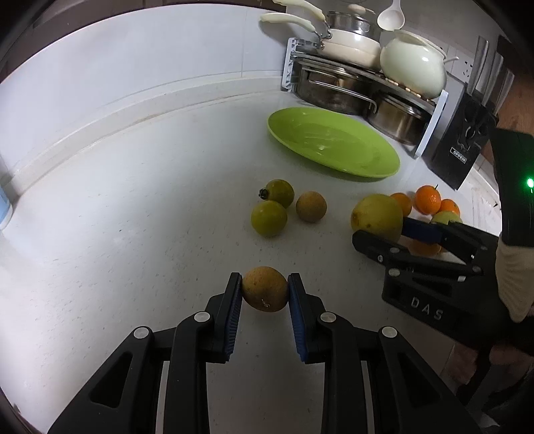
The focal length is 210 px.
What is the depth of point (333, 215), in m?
0.201
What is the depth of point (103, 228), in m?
0.162
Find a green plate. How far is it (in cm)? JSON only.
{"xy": [327, 138], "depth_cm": 30.4}
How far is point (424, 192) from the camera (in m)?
0.209
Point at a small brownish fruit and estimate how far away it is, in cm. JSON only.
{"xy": [264, 288], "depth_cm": 10.7}
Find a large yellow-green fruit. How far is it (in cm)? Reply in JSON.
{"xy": [377, 214], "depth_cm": 15.3}
